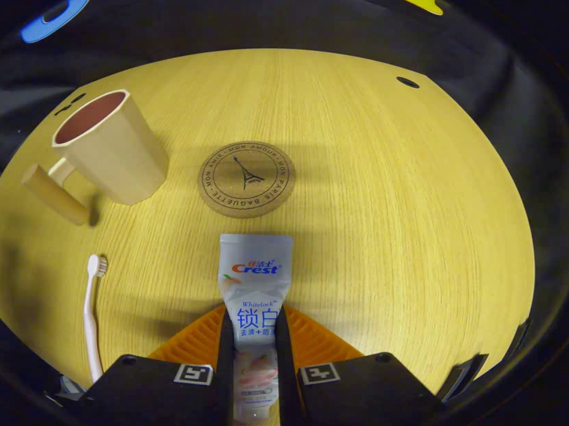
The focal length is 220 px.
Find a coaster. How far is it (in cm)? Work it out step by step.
Pixel: (247, 172)
Endpoints: (197, 180), (294, 180)
Apparent span = 294 - 197 = 97 px
Physical span ≈ 9.3 cm
Distance from the camera = focal length * physical span / apparent span = 220 * 9.3 / 97 = 21.1 cm
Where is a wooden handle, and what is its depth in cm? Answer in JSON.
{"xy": [63, 205], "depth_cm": 14.2}
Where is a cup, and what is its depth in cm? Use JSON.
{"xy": [109, 148], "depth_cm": 12.8}
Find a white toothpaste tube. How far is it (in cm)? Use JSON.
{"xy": [256, 255], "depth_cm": 13.7}
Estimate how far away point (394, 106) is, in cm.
25.0
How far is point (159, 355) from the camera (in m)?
0.077
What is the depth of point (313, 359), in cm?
7.8
